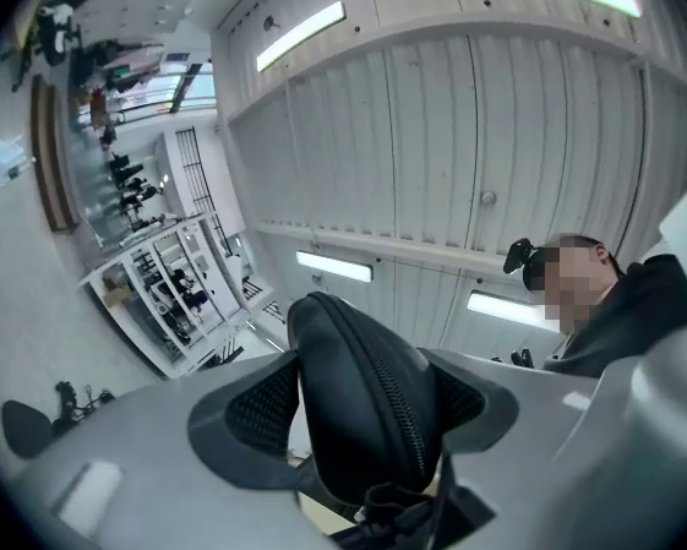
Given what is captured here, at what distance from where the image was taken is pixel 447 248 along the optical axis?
1.625m

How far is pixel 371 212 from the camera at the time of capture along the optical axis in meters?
1.952

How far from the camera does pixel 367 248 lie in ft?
6.687

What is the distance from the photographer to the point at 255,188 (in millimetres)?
2937

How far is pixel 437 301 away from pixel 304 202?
2.202 meters

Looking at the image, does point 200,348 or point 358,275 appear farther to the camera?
point 200,348

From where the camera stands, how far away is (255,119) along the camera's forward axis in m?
2.089

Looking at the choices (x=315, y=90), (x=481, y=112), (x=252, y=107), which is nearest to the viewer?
(x=481, y=112)

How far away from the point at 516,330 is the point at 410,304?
134.7cm

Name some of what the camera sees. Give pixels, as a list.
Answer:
- case [363,376]

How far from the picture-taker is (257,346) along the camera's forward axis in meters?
6.710

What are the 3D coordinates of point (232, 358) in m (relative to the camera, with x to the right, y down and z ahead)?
(-3.632, 2.747, 5.376)

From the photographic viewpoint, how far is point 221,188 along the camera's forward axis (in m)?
7.076

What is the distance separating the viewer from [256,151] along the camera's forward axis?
2.434m

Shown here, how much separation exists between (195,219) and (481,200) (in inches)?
128.66

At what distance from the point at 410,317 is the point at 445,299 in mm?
639

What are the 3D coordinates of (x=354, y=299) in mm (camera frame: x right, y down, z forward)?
(178, 403, 3018)

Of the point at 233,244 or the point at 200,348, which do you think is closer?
the point at 200,348
